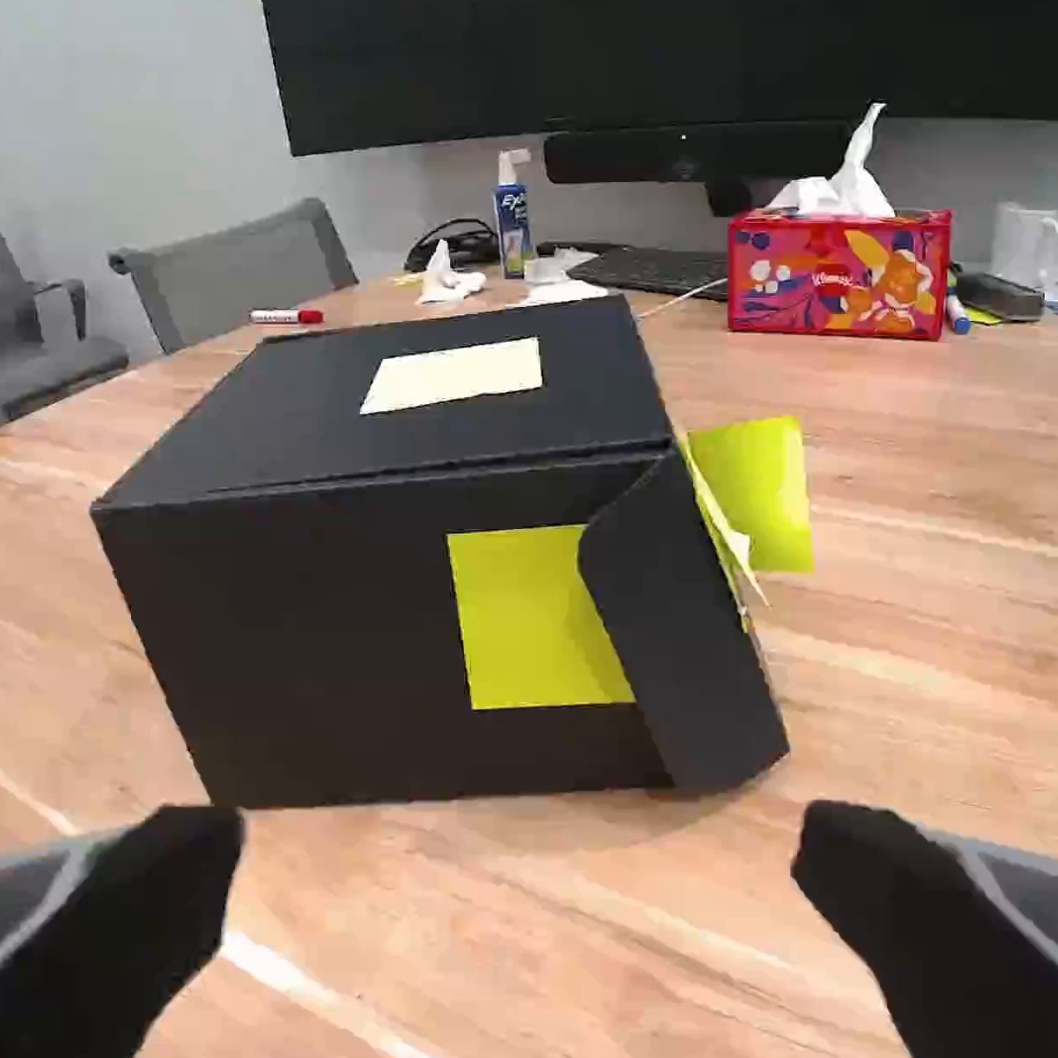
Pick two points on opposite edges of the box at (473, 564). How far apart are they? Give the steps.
Real size ≈ 21.8 cm
Endpoints: (127, 604), (712, 538)
Size in pixels = √((712 - 127)² + (604 - 538)²) = 589 px
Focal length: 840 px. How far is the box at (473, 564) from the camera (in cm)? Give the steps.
Distance = focal length · real size / size in pixels = 840 · 21.8 / 589 = 31.1 cm
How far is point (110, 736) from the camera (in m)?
0.428
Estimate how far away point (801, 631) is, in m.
0.448
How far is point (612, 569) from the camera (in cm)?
27.0
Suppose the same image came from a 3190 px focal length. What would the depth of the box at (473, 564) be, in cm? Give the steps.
Distance = focal length · real size / size in pixels = 3190 · 21.8 / 589 = 118.1 cm
